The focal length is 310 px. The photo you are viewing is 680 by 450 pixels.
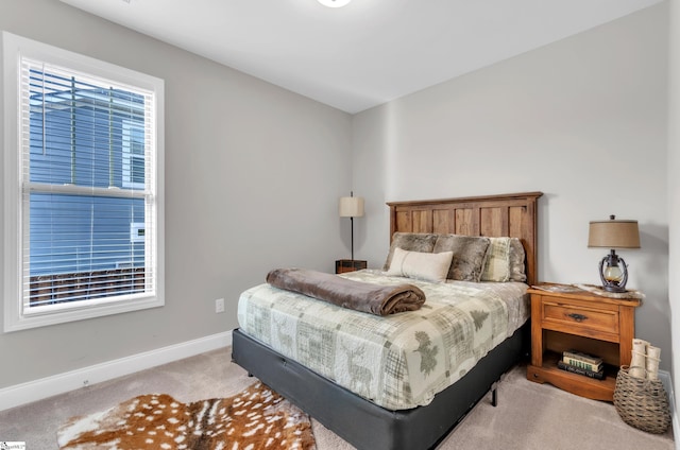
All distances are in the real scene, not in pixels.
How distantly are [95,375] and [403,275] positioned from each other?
246cm

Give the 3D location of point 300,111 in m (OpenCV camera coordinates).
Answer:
(-0.46, -1.31, 3.60)

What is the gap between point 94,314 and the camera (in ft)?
7.34

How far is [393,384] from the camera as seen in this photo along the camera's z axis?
1.31 metres

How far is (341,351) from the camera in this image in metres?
1.53

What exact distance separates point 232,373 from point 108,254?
129 centimetres

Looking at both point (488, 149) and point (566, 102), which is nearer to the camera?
point (566, 102)

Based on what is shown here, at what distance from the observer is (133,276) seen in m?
2.46

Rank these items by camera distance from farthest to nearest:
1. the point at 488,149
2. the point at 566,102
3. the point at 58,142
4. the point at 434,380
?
the point at 488,149
the point at 566,102
the point at 58,142
the point at 434,380

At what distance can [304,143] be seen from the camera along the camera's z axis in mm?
3639

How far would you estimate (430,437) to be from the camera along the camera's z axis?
142cm

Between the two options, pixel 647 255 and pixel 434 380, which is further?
pixel 647 255

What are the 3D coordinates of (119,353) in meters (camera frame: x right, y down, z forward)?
(-1.67, 0.98, 2.36)

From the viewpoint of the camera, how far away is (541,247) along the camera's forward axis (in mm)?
2676

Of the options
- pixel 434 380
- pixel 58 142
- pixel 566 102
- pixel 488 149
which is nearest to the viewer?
pixel 434 380

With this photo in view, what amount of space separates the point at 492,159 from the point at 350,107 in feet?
6.23

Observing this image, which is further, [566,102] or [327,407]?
[566,102]

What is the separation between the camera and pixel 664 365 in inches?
82.6

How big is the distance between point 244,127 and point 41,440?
8.64ft

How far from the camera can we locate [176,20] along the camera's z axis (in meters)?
2.32

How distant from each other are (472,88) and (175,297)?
337cm

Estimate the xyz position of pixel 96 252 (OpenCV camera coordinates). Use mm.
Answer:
(-1784, 198, 2283)

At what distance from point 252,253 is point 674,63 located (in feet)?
10.9
